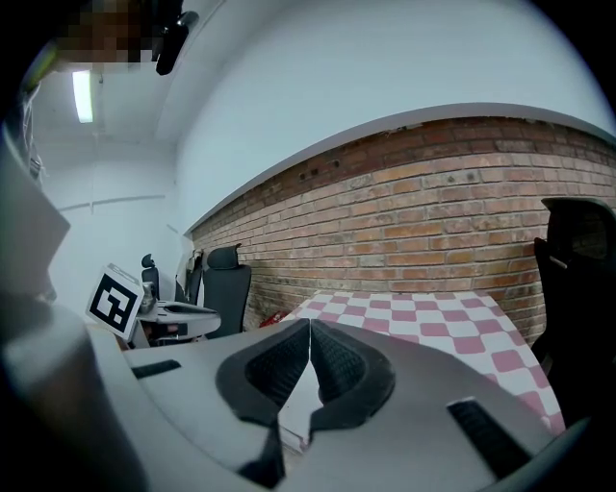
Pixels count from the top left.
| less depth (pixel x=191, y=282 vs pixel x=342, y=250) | pixel x=342, y=250 |
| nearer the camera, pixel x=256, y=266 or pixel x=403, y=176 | pixel x=403, y=176 |
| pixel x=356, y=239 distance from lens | 635 millimeters |
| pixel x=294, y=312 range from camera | 596 millimeters |
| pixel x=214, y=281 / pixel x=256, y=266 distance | 329 millimeters |
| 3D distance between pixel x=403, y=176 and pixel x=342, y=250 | 414 millimeters |
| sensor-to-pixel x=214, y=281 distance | 912 millimeters |
